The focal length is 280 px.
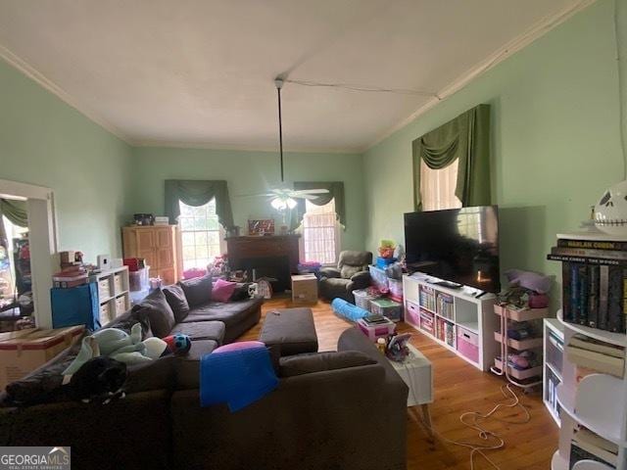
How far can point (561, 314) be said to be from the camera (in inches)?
61.2

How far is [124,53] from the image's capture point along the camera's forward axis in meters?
2.40

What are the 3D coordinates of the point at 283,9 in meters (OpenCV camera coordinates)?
(-0.21, -1.59, 1.95)

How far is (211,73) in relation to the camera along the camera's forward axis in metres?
2.77

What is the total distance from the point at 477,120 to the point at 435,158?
74 centimetres

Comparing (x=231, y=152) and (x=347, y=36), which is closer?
(x=347, y=36)

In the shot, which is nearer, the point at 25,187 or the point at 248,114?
the point at 25,187

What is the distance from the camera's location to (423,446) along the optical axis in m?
1.81

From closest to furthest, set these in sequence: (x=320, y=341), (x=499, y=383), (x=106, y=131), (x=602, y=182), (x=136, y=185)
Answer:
1. (x=602, y=182)
2. (x=499, y=383)
3. (x=320, y=341)
4. (x=106, y=131)
5. (x=136, y=185)

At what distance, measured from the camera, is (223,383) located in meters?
1.35

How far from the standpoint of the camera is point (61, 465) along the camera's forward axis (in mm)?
1265

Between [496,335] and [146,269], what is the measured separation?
457 cm

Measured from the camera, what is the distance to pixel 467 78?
2.96 meters

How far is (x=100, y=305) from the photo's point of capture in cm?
313

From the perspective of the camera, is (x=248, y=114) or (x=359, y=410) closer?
(x=359, y=410)

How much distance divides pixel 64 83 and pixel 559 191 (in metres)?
4.82

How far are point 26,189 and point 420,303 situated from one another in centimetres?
436

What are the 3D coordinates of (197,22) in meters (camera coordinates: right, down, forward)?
(-0.86, -1.57, 2.04)

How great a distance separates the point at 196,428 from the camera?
134cm

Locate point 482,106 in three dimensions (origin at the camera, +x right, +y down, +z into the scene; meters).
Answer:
(1.70, -1.30, 2.78)

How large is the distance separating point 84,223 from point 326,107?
3.48 m

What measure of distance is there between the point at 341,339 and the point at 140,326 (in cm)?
160

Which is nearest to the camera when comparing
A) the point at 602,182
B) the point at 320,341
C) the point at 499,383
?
the point at 602,182
